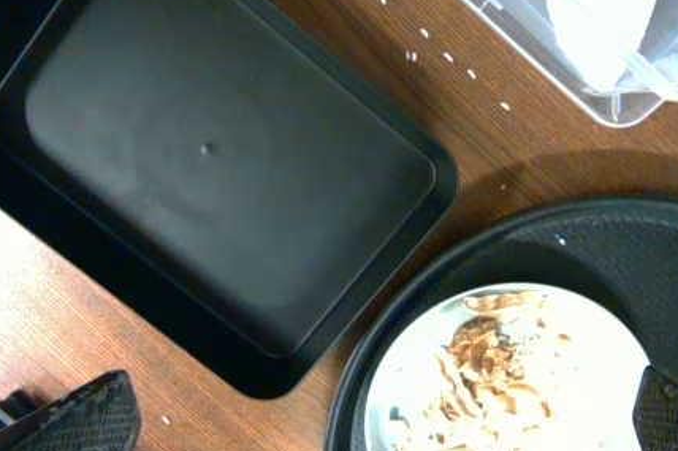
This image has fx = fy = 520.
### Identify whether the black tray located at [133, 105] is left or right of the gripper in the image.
left

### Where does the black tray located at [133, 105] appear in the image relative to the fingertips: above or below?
above

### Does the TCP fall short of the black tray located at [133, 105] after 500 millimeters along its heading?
no

